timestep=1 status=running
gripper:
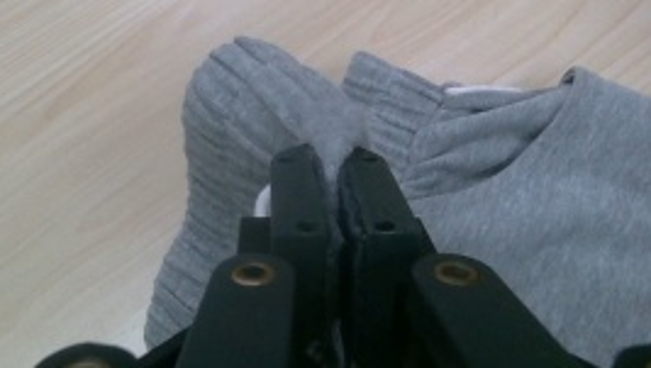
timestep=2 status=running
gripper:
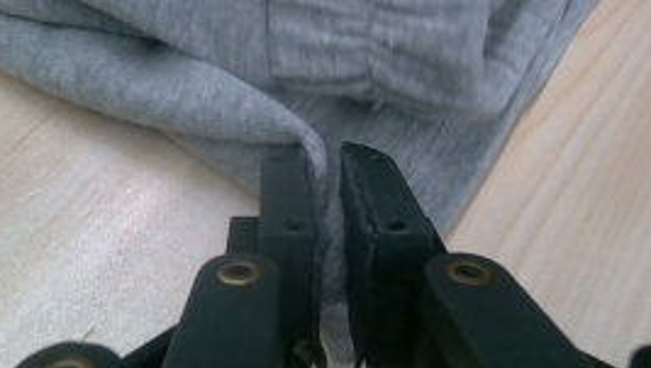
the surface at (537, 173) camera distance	14 cm
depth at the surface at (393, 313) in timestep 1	8 cm
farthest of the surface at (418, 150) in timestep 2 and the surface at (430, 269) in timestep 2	the surface at (418, 150) in timestep 2
